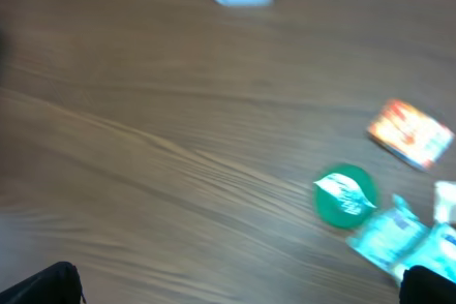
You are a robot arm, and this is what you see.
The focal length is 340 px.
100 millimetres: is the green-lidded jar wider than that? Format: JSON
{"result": false}

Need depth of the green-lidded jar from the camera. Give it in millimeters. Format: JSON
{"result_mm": 334}

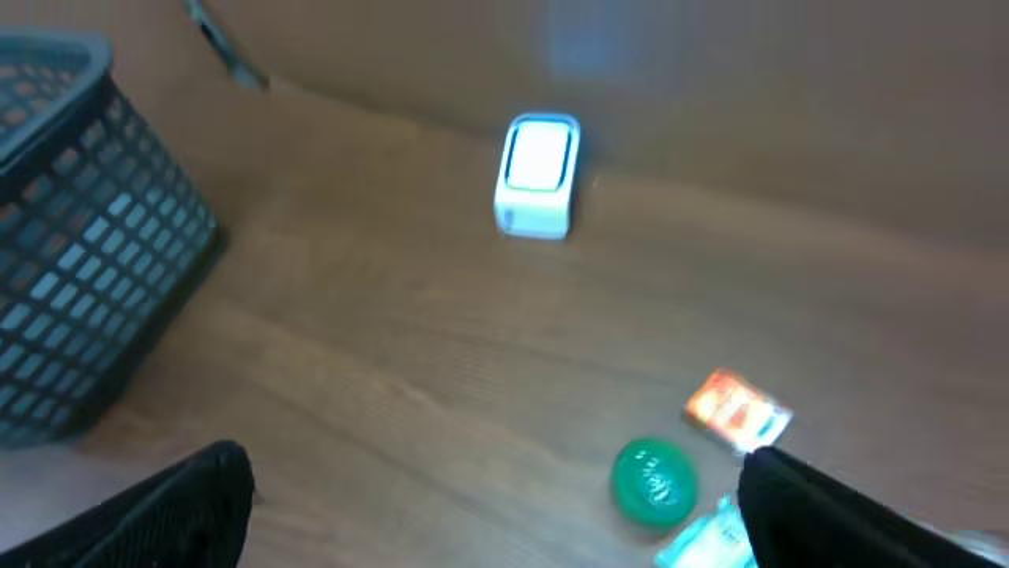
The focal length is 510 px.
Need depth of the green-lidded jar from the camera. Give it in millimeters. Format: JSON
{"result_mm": 393}

